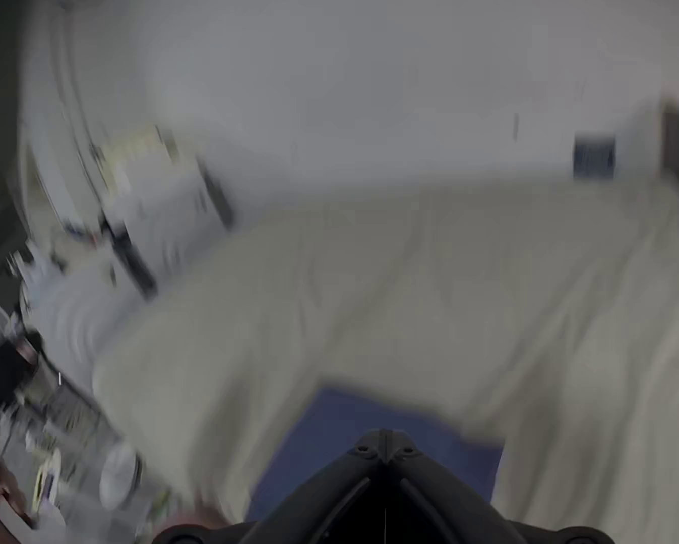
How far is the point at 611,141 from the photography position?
0.656 metres

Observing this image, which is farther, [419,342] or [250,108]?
[250,108]

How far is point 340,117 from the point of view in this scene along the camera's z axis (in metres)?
1.127

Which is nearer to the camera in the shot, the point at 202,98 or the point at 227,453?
the point at 227,453

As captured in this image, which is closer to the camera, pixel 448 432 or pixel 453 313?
pixel 448 432

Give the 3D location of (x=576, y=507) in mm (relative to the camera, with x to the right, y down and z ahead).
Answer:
(204, 207, 129)

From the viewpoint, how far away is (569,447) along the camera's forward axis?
0.177m

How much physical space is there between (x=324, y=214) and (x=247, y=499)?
84.7 cm

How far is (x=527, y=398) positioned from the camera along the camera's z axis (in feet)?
0.795

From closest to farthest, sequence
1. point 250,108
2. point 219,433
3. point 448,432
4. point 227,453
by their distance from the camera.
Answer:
point 448,432
point 227,453
point 219,433
point 250,108

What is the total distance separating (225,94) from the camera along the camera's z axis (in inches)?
50.24

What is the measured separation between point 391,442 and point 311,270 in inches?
22.71

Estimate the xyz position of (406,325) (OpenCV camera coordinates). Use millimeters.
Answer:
(98, 79, 407)

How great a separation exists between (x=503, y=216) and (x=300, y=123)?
1.018 m

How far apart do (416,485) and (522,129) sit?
1160mm

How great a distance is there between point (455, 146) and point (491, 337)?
910mm

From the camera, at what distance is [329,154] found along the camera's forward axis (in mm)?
1250

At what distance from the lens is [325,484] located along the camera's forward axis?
0.064m

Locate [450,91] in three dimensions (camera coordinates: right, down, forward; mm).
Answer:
(376, -685, 879)

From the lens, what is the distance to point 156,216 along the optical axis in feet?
4.133

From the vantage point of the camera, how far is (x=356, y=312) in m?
0.474

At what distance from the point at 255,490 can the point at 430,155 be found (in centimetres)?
117.0

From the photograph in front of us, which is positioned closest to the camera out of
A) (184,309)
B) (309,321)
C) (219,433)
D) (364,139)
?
(219,433)
